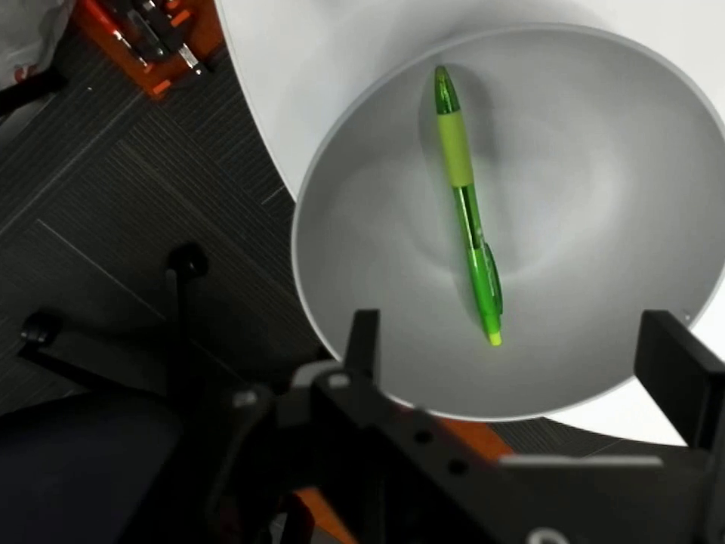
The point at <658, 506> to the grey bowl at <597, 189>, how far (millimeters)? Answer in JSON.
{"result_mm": 196}
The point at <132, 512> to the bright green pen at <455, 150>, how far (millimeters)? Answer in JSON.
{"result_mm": 845}
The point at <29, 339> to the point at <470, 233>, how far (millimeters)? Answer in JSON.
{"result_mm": 1230}
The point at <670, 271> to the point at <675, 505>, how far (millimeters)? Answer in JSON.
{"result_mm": 172}
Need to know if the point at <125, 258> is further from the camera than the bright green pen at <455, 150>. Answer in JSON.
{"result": true}
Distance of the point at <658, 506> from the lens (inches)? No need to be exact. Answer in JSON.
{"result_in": 3}
